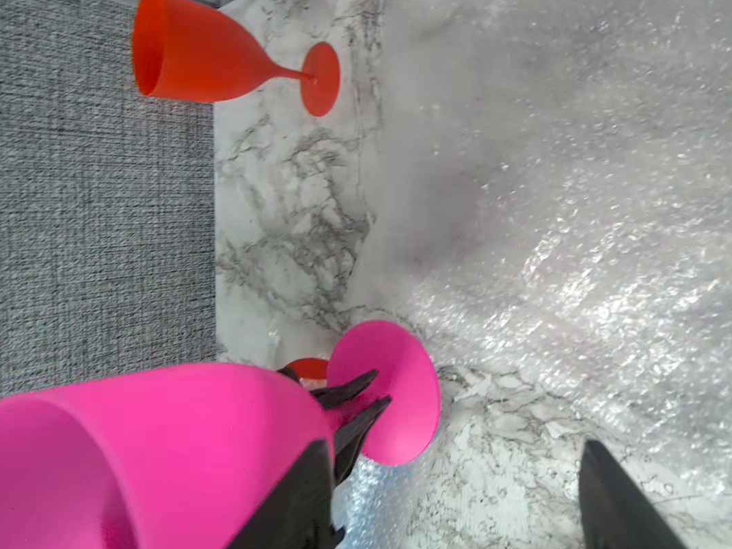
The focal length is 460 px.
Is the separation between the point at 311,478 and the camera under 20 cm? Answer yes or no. yes
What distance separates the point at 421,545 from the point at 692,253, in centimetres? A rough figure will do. Somewhere around 35 cm.
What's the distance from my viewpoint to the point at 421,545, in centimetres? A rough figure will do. The camera is 46 cm from the point at 421,545.
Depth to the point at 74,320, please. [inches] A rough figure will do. Roughly 29 in from the viewpoint.
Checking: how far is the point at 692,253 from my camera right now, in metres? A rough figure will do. About 0.24 m from the camera.
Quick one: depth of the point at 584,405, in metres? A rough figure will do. Close to 0.31 m.
